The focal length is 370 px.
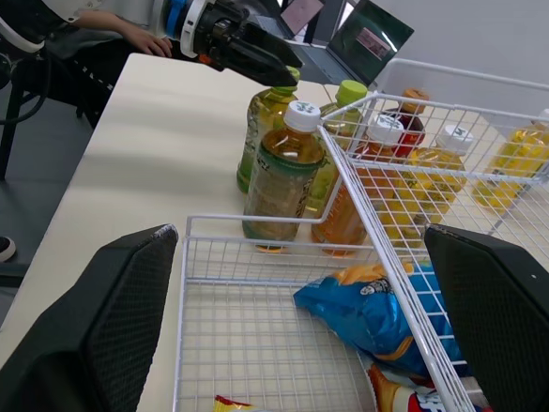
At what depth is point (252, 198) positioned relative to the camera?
354mm

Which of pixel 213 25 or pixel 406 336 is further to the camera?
pixel 213 25

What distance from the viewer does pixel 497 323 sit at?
0.232 feet

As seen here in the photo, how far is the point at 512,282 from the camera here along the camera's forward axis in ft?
0.219

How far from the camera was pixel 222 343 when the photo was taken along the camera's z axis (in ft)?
0.951

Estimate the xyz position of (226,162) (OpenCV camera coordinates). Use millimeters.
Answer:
(-62, -56, 472)

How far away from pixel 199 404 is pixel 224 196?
0.226 metres

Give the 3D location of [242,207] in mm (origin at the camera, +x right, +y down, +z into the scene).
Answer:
(-36, 2, 415)

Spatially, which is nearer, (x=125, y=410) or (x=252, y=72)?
(x=125, y=410)

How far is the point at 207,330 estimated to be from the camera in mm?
296

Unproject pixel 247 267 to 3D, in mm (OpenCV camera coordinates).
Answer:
(-26, 60, 354)

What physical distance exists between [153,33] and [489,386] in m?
0.373

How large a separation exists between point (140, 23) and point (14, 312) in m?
0.269

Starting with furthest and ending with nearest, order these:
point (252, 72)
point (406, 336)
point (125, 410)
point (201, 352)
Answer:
point (252, 72)
point (201, 352)
point (406, 336)
point (125, 410)

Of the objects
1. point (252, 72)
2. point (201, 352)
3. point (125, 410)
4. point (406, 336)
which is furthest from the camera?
point (252, 72)

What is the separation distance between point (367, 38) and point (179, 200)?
3.316 ft

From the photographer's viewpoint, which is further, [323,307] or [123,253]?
[323,307]

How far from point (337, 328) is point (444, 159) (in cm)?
18.7

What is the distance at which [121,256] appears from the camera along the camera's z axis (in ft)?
0.236

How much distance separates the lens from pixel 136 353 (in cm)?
7.2

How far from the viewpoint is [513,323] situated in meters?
0.066

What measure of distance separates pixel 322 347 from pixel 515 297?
10.13 inches

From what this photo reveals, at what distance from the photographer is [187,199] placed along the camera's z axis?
0.406 m
